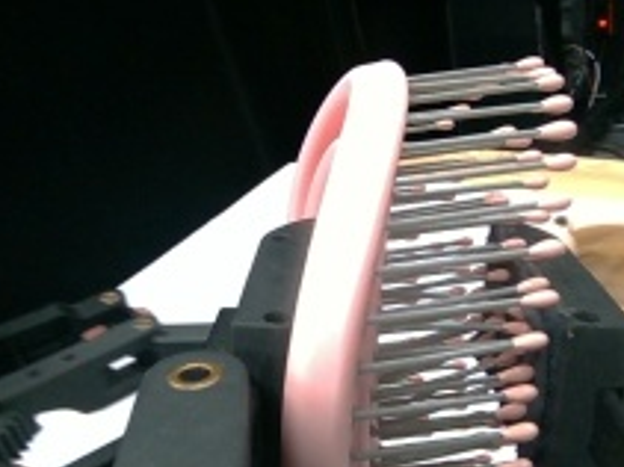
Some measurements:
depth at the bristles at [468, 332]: 8.8 cm
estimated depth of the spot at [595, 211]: 46.6 cm
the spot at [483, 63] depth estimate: 155.2 cm
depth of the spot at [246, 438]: 6.1 cm
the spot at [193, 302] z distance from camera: 51.1 cm
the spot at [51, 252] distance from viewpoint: 127.0 cm
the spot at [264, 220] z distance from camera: 60.1 cm
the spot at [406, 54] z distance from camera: 156.4 cm
